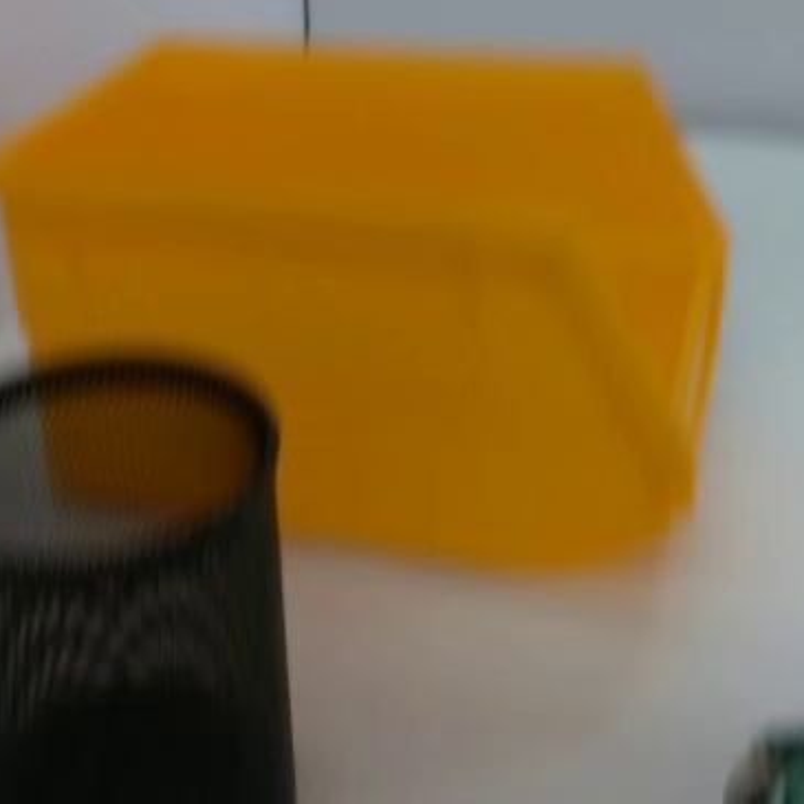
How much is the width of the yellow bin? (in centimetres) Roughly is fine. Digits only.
22
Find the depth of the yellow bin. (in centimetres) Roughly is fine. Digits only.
36
